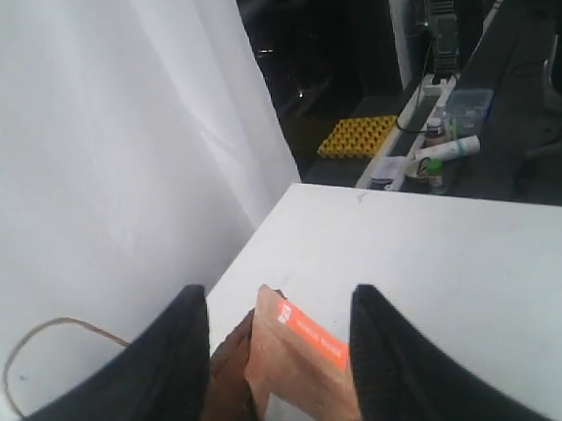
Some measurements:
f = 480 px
Checking: how far is the spot at pixel (349, 183) from my camera right now (cm)? Round it. Leave out the unit.
232
Could you work out the distance between the spot at pixel (239, 224) and the spot at pixel (17, 384) (cm)? Round it. Leave out the unit.
47
Which of these two is further from the camera: the spot at pixel (457, 43), the spot at pixel (239, 224)?
spot at pixel (457, 43)
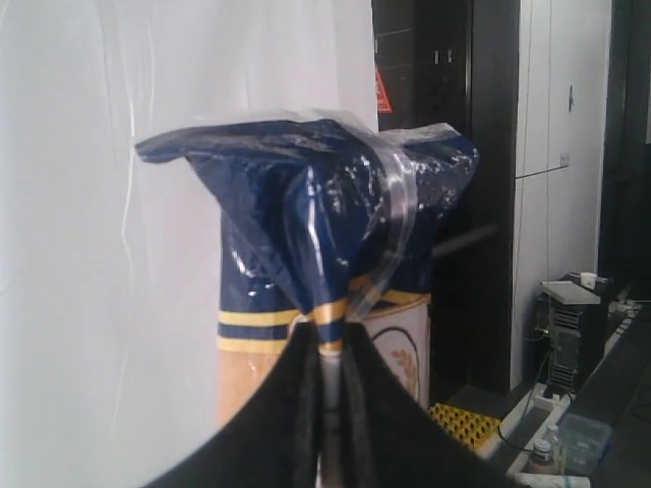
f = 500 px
Checking: how far is the spot at pixel (552, 316) from my camera right now (cm)? Round it. Leave out the unit.
268
Could you work out the distance between the spot at pixel (163, 418) and the spot at pixel (459, 261) (cm)? Round it. Leave out the unit.
231
Which of these two is further from the camera: the spot at pixel (459, 261), the spot at pixel (163, 418)?
spot at pixel (459, 261)
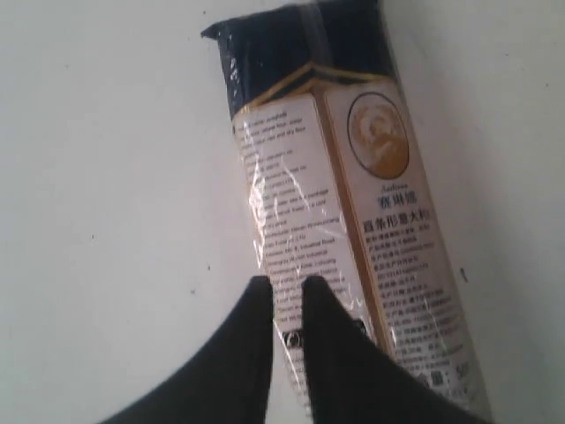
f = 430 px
Checking: how far is the spot at pixel (186, 340) from my camera right now (cm)? Round it. Leave out the unit.
25
Could you work out the distance between the spot at pixel (292, 276) and the spot at pixel (53, 244) (cm)? Round it. Leave out the unit.
15
Which of these two is further from the camera: the spot at pixel (117, 91), the spot at pixel (292, 276)?
spot at pixel (117, 91)
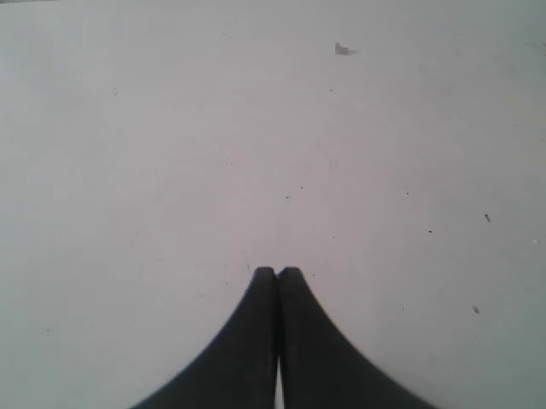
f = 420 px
Checking: how far is the spot at pixel (43, 309) from my camera right now (cm)? Round it. Leave out the unit.
28
Could you work out the distance between the spot at pixel (39, 15) and the spot at pixel (174, 207) (cm)? Round it. Leave out the unit.
51
Which of these two is further from the camera: the spot at pixel (39, 15), the spot at pixel (520, 304)?
spot at pixel (39, 15)
